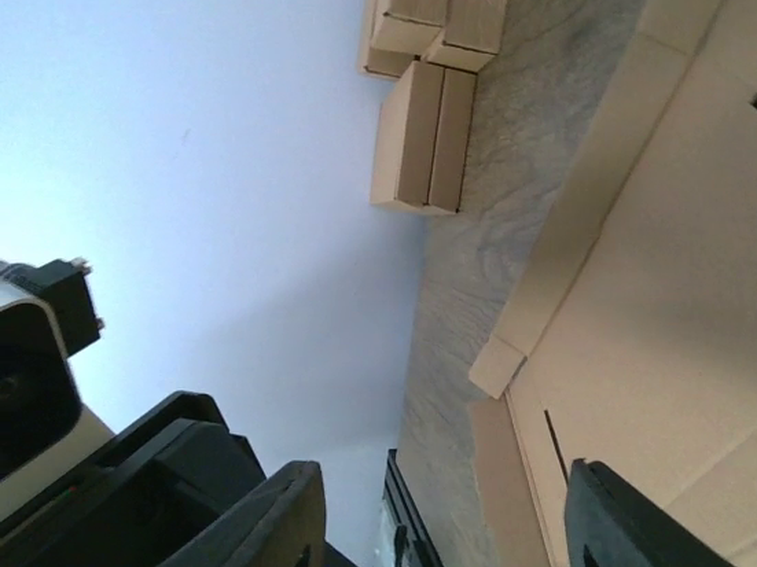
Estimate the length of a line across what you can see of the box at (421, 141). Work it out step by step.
True size ≈ 13.9 cm
Edge pixels: (412, 210), (432, 65)
Size in the image = √((432 − 412)² + (210 − 65)²) = 146 px
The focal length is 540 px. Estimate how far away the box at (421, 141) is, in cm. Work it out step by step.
Depth = focal length × true size ÷ size in the image = 540 × 13.9 ÷ 146 = 51.4 cm
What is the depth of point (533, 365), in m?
0.345
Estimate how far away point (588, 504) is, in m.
0.087
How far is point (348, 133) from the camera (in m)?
0.692
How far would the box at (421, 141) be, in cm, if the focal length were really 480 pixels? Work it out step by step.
Depth = focal length × true size ÷ size in the image = 480 × 13.9 ÷ 146 = 45.7 cm
